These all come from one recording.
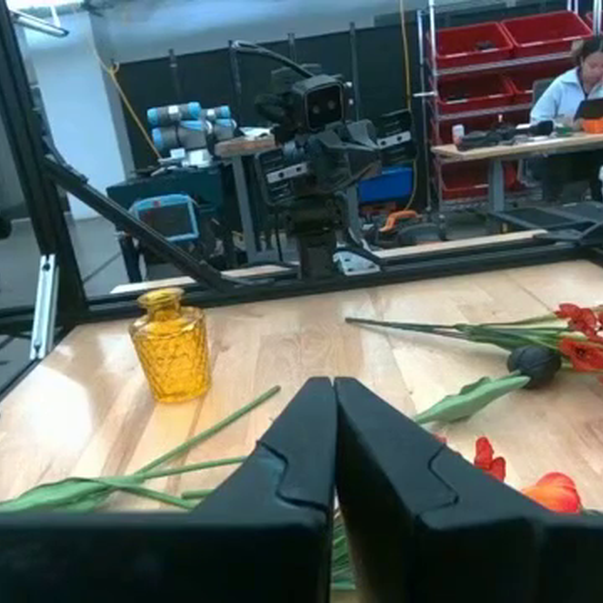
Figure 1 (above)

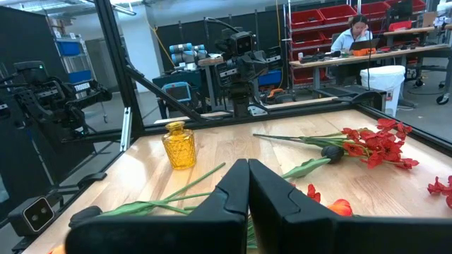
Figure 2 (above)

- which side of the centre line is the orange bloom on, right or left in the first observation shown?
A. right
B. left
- A.
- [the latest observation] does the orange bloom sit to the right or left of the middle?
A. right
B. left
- A.
